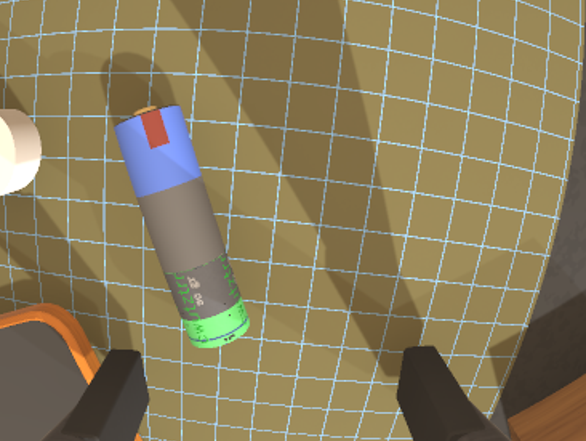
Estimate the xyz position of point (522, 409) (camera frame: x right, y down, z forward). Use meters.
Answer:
(0.073, 0.057, 0.107)

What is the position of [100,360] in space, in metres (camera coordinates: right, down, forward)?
(-0.053, 0.038, 0.100)

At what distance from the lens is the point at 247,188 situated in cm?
9.0

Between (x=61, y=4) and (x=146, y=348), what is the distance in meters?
0.089

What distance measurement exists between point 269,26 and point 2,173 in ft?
0.220

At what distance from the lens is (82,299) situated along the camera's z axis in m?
0.096

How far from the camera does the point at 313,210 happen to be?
0.300 feet

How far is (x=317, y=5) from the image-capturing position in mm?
81

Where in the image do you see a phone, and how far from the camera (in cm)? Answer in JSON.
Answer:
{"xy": [26, 396], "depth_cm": 9.5}

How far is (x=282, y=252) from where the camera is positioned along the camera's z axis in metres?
0.094

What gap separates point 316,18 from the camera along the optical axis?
3.21 inches

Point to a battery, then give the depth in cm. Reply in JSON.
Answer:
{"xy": [183, 225], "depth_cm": 7.8}

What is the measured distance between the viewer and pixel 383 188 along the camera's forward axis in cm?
9.0

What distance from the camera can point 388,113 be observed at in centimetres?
8.7
